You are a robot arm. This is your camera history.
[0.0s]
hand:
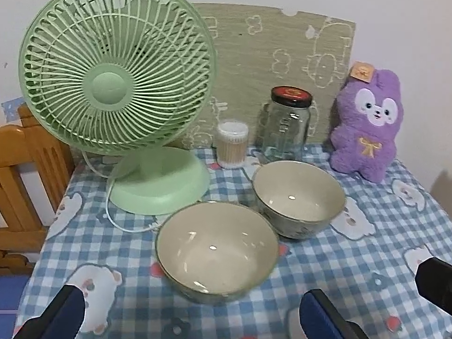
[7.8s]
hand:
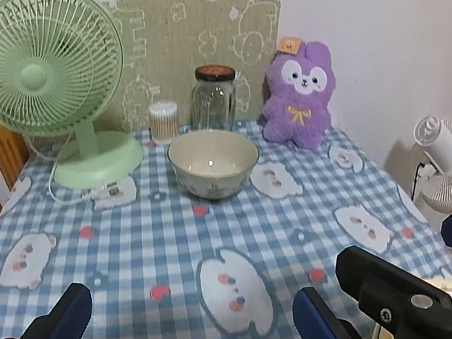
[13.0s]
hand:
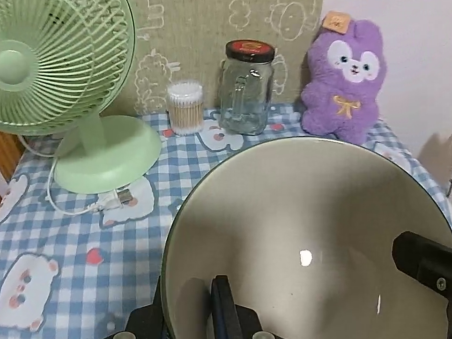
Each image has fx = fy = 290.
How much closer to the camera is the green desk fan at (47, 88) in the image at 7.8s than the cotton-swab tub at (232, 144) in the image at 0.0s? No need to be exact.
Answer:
0.18 m
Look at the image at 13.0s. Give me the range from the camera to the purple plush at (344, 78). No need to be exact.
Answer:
~0.36 m
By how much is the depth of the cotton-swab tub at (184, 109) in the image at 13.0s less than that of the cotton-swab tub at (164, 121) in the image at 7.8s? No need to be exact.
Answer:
0.10 m
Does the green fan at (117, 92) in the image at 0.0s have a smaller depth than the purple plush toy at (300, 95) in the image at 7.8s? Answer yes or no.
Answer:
yes
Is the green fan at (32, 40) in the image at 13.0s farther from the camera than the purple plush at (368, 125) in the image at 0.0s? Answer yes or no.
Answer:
no
